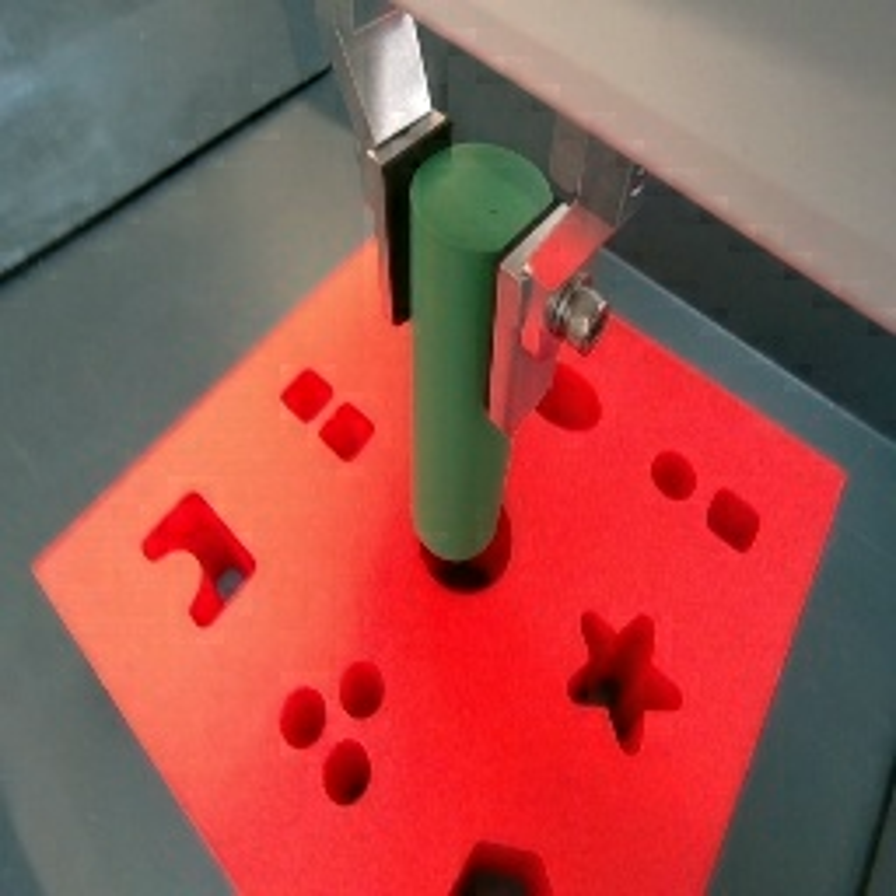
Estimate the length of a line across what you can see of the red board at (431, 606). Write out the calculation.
Real size ≈ 24.9 cm
Endpoints: (107, 495), (762, 720)
Size in the image = √((762 - 107)² + (720 - 495)²) = 693 px
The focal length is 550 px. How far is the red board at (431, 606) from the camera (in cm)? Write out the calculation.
Distance from the camera = focal length · real size / size in the image = 550 · 24.9 / 693 = 19.8 cm
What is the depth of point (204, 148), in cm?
41.6
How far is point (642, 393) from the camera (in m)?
0.240
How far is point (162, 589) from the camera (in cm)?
20.0
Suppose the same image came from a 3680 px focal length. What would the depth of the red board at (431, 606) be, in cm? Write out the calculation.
Distance from the camera = focal length · real size / size in the image = 3680 · 24.9 / 693 = 132.2 cm
